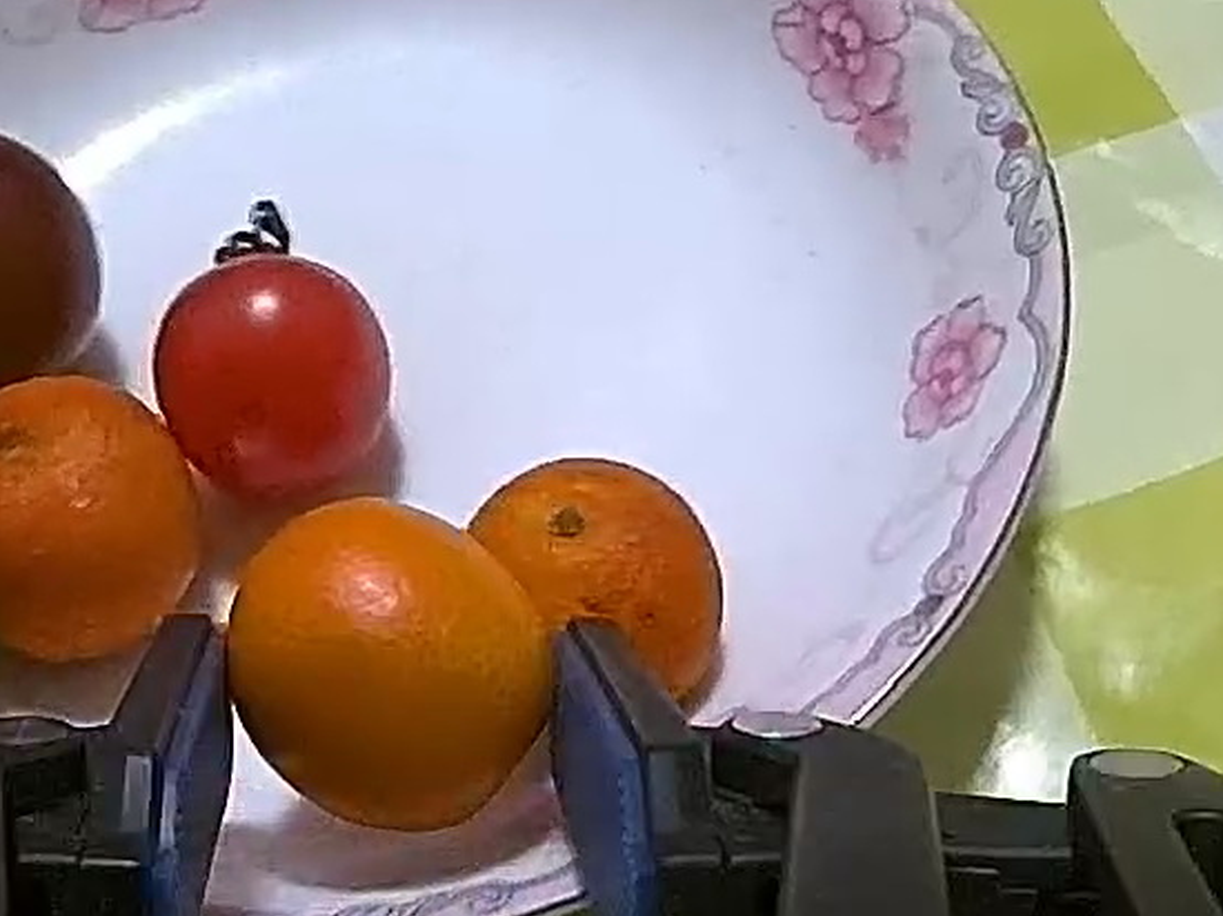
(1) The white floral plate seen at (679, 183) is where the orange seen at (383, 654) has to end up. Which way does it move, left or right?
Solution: Right
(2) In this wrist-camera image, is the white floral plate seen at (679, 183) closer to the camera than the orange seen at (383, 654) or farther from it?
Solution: Farther
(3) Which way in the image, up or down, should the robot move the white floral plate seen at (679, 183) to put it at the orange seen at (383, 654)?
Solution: Down
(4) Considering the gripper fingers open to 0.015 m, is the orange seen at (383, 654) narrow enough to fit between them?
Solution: No
